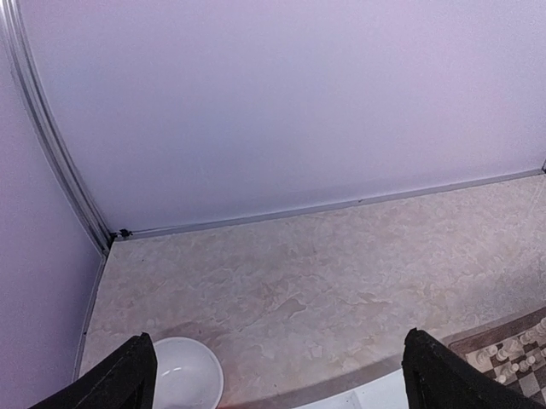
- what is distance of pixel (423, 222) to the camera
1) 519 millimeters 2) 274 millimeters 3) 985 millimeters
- 1
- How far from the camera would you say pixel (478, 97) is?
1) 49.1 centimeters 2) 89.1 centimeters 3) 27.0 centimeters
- 1
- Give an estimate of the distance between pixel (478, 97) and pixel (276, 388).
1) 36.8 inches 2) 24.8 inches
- 2
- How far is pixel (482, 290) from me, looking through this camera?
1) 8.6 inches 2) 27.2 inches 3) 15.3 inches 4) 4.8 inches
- 3
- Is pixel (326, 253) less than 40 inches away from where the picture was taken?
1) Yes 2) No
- 1
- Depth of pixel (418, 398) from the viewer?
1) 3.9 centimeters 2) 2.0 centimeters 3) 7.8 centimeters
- 3
